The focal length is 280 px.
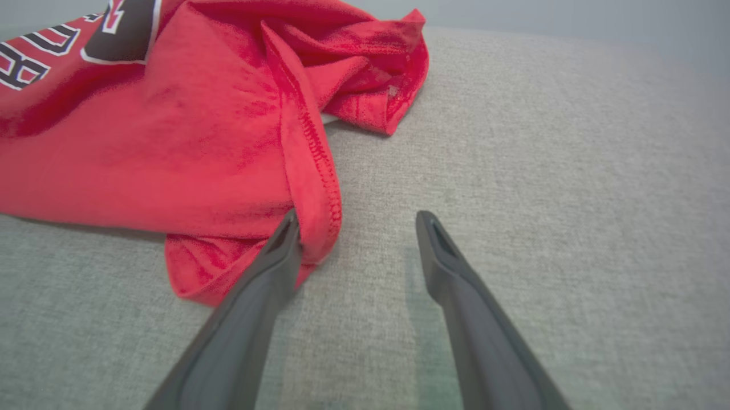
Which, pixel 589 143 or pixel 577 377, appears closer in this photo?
pixel 577 377

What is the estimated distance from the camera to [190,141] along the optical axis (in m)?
0.131

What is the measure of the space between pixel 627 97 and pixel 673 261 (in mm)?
148

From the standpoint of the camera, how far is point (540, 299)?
107mm

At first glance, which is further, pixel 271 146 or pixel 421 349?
pixel 271 146

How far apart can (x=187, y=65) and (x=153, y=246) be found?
0.090 meters

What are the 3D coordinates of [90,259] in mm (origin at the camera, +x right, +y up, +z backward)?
(-117, -25, -116)

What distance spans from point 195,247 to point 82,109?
0.118 metres

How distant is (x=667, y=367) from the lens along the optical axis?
0.304 ft

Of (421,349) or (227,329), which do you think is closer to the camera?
(227,329)

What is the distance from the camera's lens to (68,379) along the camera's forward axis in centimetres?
9.1

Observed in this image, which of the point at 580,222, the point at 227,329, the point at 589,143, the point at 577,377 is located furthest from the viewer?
the point at 589,143

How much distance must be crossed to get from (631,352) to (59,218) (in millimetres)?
244

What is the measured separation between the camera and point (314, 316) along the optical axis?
10.2cm

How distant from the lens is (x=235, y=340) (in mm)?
61

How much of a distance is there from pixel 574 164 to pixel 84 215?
242 millimetres

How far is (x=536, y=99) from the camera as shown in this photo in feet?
0.623

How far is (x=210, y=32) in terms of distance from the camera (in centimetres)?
14.3

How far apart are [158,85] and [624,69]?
349 millimetres

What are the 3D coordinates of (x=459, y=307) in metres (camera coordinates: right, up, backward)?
(0.025, -0.028, -0.073)

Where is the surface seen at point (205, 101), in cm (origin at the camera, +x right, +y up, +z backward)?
(-7.6, 4.9, -13.4)

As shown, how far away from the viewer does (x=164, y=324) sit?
3.99 inches

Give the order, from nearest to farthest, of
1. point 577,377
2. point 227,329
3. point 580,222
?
point 227,329, point 577,377, point 580,222
